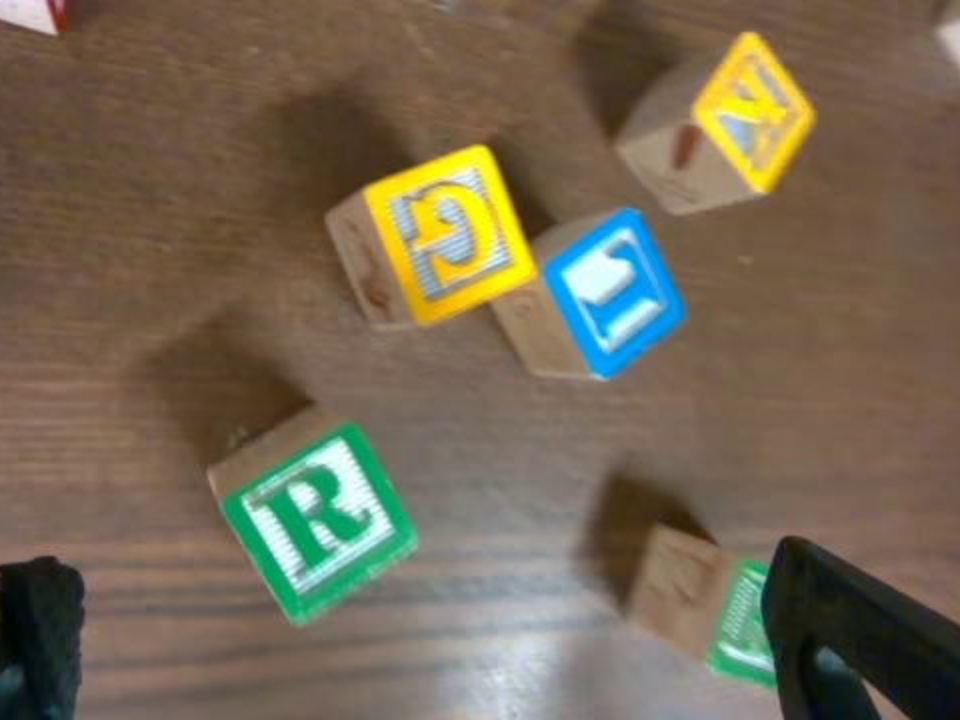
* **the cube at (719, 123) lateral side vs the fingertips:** right
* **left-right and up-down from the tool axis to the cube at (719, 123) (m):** right: 0.08, up: 0.05
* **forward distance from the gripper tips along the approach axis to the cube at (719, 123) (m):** 0.10
